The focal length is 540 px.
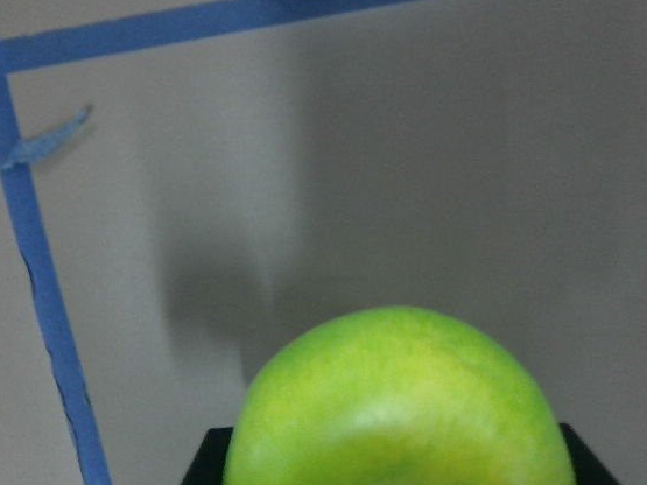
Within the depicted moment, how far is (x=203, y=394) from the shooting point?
6.99 inches

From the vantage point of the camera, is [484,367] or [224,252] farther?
[224,252]

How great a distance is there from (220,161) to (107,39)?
4.8 centimetres

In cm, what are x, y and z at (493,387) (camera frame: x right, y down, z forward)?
(3.9, 3.4, 12.4)

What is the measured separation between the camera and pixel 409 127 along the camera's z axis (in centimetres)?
16.2

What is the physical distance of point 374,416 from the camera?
0.119m

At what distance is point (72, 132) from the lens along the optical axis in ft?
0.541

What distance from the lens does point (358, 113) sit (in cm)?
16.1

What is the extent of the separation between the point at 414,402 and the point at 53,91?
0.446 ft

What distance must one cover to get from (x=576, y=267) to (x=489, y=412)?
70mm

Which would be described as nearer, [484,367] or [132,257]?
[484,367]

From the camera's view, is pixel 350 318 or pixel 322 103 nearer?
pixel 350 318

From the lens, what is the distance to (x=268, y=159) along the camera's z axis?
164 millimetres

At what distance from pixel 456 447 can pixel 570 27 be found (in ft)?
0.398

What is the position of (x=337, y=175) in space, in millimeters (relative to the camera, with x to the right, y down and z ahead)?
(4, -20, 165)

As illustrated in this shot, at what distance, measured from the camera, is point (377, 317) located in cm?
13.7

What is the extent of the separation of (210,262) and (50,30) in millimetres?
82

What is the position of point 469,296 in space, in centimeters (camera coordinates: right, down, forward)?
(4.6, 1.7, 17.0)

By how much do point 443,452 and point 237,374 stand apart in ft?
0.266

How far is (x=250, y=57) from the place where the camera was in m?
0.160

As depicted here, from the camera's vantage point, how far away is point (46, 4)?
0.160 m
